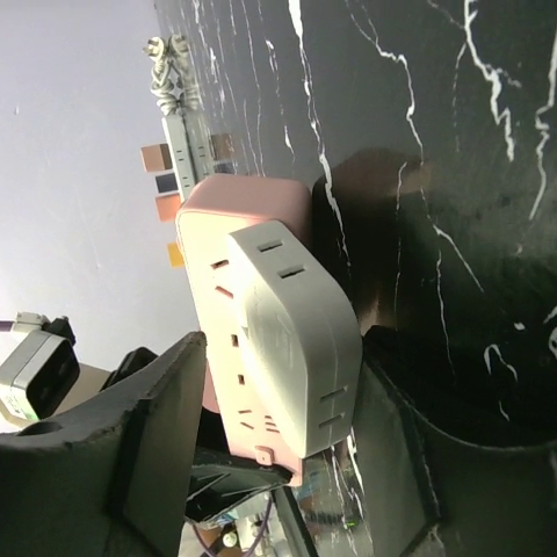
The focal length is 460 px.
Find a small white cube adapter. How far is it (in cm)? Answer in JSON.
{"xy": [301, 337], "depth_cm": 10.9}
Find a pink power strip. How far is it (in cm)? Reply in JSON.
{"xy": [225, 203], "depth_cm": 15.2}
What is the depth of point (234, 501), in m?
0.29
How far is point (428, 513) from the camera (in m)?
0.07
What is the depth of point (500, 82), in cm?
6.5
